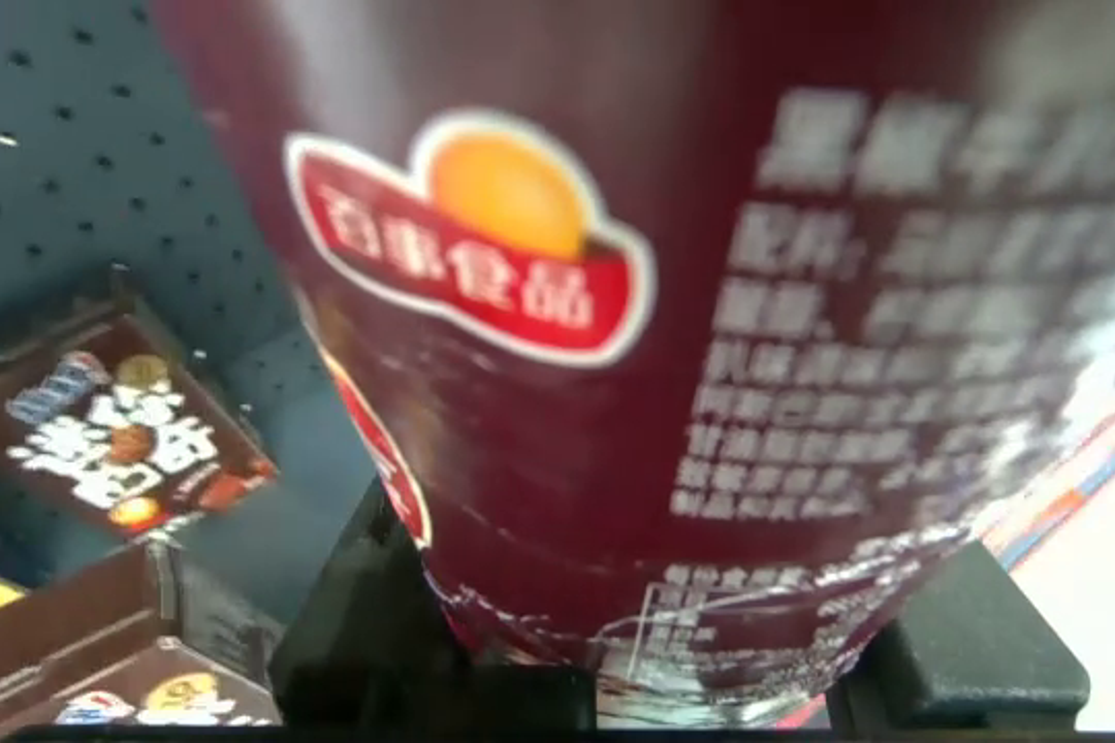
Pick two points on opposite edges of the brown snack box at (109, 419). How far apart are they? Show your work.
True span ≈ 9.1 cm
Opposite edges: (26, 486), (185, 360)
Span in the image = sqrt((185 - 26)^2 + (486 - 360)^2) = 203 px
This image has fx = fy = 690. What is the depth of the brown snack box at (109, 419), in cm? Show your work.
Depth = focal length * true span / span in the image = 690 * 9.1 / 203 = 30.9 cm
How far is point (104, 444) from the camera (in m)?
0.326
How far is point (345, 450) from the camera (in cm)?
41.7
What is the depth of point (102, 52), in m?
0.277
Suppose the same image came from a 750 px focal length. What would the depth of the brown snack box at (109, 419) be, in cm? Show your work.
Depth = focal length * true span / span in the image = 750 * 9.1 / 203 = 33.6 cm
